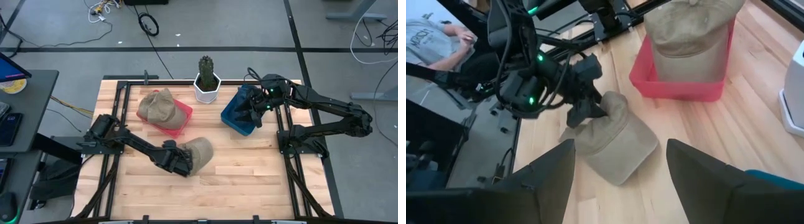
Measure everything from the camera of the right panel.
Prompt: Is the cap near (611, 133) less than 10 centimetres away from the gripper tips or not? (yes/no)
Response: No.

